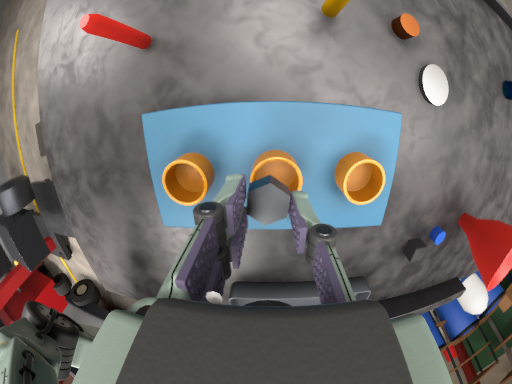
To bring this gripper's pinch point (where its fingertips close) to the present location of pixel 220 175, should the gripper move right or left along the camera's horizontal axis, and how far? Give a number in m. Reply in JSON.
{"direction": "left", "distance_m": 0.044}

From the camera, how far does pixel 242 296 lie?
0.847 ft

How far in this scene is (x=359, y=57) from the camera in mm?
155

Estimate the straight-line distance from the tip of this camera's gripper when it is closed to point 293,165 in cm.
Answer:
5.5

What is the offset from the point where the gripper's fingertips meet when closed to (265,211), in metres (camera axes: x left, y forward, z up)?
(0.001, 0.002, 0.002)

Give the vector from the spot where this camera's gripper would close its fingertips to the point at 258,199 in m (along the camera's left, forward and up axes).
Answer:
(0.006, -0.002, 0.010)

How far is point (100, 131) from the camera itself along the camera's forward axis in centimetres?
19.9

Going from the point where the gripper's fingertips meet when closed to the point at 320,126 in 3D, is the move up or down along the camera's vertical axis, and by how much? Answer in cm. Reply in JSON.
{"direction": "up", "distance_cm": 7.7}

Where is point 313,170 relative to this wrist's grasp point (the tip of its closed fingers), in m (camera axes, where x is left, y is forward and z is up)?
(-0.050, 0.064, 0.036)

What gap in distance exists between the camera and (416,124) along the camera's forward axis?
0.177 metres

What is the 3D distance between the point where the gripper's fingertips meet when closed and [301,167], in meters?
0.084

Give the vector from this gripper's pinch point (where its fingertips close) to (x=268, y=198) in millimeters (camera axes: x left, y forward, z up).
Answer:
(0, -2, 10)

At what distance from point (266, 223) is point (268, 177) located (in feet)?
0.104

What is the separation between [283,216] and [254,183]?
1.18 inches

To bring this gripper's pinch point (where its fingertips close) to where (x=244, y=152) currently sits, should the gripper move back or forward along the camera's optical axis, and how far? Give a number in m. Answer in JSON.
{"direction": "forward", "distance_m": 0.060}

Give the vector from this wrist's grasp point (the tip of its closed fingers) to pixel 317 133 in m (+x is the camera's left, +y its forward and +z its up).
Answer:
(-0.051, 0.049, 0.071)

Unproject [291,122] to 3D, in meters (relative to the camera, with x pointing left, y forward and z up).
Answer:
(-0.033, 0.178, 0.065)

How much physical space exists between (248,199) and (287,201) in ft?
0.084

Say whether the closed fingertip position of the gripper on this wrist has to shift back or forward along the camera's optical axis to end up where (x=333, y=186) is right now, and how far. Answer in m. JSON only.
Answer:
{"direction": "forward", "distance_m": 0.070}

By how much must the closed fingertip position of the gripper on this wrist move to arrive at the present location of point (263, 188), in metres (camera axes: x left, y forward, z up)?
(0.003, -0.005, 0.017)
